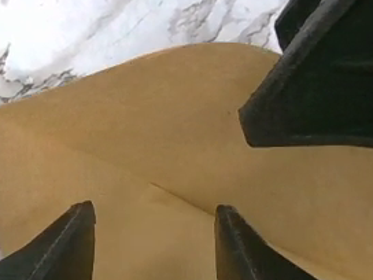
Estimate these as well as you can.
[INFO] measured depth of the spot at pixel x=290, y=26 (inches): 7.7
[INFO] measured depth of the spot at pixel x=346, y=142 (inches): 5.6
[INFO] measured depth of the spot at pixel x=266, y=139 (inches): 5.9
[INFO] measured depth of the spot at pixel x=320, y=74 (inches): 5.3
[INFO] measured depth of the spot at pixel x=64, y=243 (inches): 4.3
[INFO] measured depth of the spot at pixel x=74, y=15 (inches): 15.7
